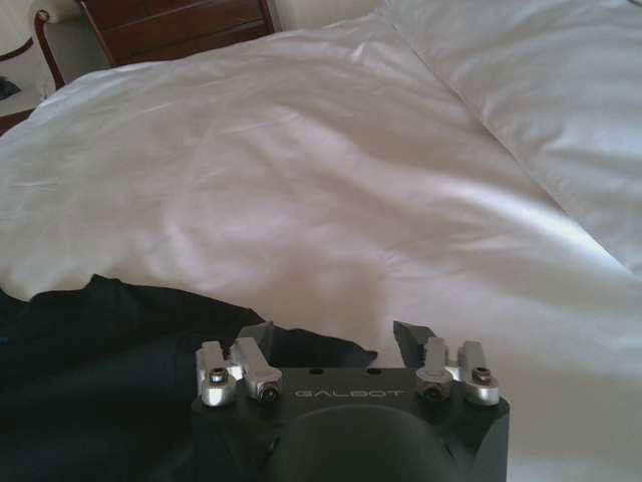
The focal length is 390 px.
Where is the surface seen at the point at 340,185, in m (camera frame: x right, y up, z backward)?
(0.027, 0.067, -0.447)

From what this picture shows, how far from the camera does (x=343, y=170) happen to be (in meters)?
0.466

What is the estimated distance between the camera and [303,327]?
31.1 centimetres

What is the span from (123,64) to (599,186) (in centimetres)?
298.5

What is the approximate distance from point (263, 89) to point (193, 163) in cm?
26.6

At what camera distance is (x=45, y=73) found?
2.493 meters

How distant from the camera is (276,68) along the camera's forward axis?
0.877 metres

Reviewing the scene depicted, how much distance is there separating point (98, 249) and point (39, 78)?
2.835 metres

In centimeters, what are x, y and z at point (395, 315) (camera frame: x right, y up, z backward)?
(6.0, -5.4, -29.7)

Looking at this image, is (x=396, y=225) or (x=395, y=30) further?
(x=395, y=30)

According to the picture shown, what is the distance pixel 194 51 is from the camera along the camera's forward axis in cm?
259.3

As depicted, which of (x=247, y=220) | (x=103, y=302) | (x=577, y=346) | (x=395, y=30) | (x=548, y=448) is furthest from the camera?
(x=395, y=30)

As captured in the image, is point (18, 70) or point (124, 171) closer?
point (124, 171)

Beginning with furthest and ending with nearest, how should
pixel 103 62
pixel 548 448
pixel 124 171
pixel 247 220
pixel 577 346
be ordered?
pixel 103 62 → pixel 124 171 → pixel 247 220 → pixel 577 346 → pixel 548 448

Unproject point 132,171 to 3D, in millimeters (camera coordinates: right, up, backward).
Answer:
(-285, 114, -609)

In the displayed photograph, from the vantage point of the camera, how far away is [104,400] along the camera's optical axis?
0.938ft

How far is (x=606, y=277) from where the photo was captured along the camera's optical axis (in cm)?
27.3

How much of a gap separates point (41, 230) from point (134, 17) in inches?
100.89

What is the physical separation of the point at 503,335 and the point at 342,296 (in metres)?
0.122

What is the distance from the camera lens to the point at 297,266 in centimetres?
36.5

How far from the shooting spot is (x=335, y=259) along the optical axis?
359 mm

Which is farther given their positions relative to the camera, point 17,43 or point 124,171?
point 17,43

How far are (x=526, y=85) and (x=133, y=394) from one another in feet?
1.453
